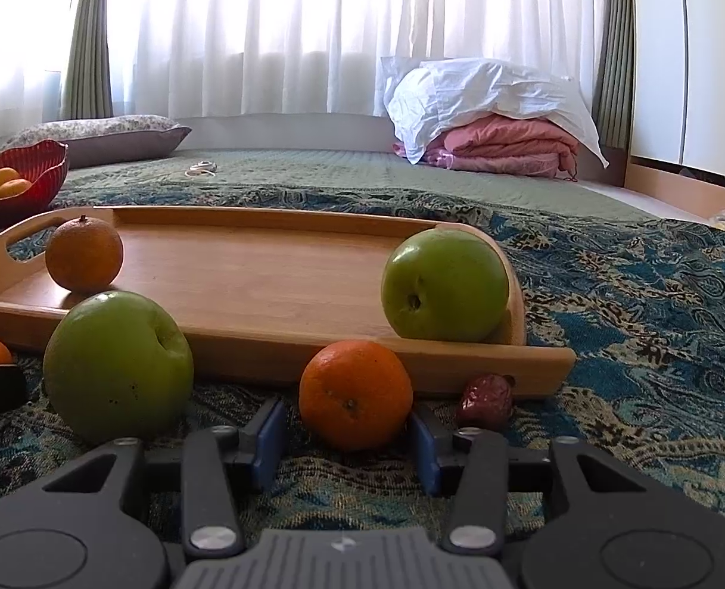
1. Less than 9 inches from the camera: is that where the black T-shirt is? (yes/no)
I can't spot any black T-shirt.
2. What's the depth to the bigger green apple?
~4.9 inches
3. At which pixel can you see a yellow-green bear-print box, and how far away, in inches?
I can't spot any yellow-green bear-print box.
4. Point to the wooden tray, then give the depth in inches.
(243, 276), 11.3 inches
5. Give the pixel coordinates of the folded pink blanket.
(506, 153)
